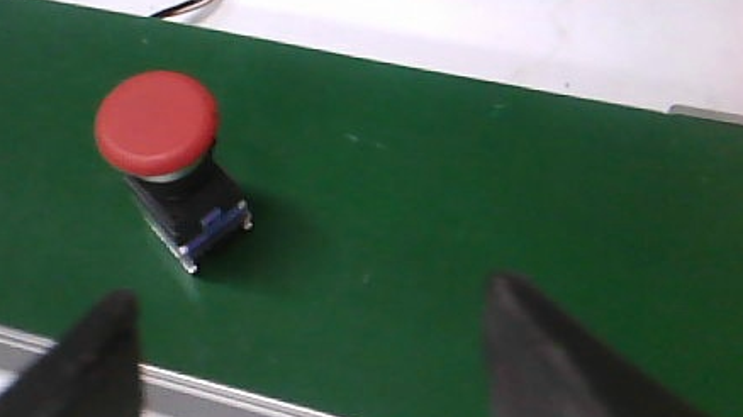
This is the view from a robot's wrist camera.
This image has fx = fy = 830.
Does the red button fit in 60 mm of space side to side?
Yes

